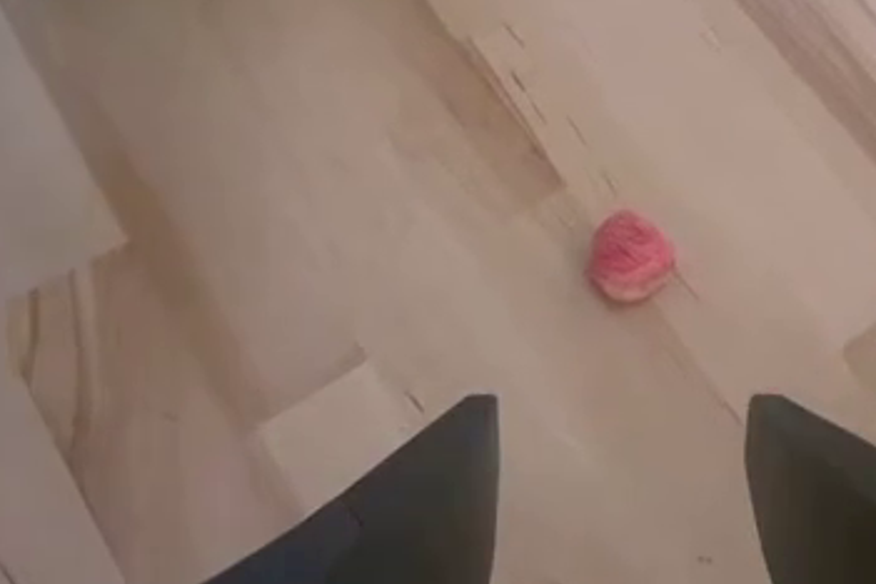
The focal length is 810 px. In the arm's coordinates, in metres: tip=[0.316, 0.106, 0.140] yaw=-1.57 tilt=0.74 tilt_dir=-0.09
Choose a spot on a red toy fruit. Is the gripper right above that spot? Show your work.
Red toy fruit: pixel (632, 250)
Going straight down, the gripper lands at: (553, 522)
Offset right in the image ≈ 0.024 m
Offset up in the image ≈ 0.086 m
Image right, in the arm's axes = (cos(yaw), sin(yaw)) = (cos(-1.57), sin(-1.57)) = (0.001, -1.000)
Image up, in the arm's axes = (-sin(yaw), cos(yaw)) = (1.000, 0.001)
Move = offset right · image right + offset up · image up = 0.024 · (0.001, -1.000) + 0.086 · (1.000, 0.001) = (0.086, -0.024) m
New position = tip + move = (0.316, 0.106) + (0.086, -0.024) = (0.402, 0.082) m
Length of the move = √(0.086² + (-0.024)²) = 0.089 m
Lined up (within 0.02 m)? 0.089 ≥ 0.02, so no
